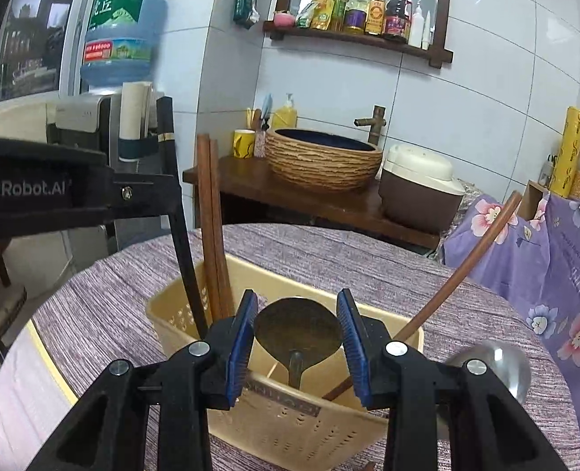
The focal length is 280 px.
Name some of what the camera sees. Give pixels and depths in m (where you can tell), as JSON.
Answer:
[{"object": "metal ladle", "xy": [299, 332], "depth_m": 0.108}, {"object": "steel ladle", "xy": [498, 368]}, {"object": "black chopstick", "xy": [182, 243], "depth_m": 0.131}, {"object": "purple cloth", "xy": [509, 259], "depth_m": 0.550}, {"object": "leaning brown chopstick", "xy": [466, 265], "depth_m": 0.128}, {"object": "rice cooker", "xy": [422, 189], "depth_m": 0.591}]

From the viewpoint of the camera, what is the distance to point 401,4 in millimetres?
670

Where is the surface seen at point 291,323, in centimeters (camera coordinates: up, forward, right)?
(-3.6, 10.8, 0.1)

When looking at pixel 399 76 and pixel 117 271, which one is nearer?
pixel 117 271

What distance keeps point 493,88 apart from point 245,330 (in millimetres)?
1235

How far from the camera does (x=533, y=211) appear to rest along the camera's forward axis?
81.8cm

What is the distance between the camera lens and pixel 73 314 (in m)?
0.266

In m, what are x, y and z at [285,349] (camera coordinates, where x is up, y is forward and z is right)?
(-0.048, 0.109, -0.002)

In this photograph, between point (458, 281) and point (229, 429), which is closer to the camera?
point (458, 281)

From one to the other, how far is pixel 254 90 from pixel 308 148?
1.926 feet

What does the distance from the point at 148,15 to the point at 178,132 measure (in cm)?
44.2

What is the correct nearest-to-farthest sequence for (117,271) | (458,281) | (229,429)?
(458,281) < (229,429) < (117,271)

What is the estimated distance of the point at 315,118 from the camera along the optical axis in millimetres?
1069

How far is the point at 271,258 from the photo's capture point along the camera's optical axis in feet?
1.504

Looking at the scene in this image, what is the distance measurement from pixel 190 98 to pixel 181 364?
0.908 m

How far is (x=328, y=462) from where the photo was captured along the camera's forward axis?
5.54 inches

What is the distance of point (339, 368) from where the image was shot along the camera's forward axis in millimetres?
174

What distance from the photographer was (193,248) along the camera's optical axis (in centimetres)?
44.9
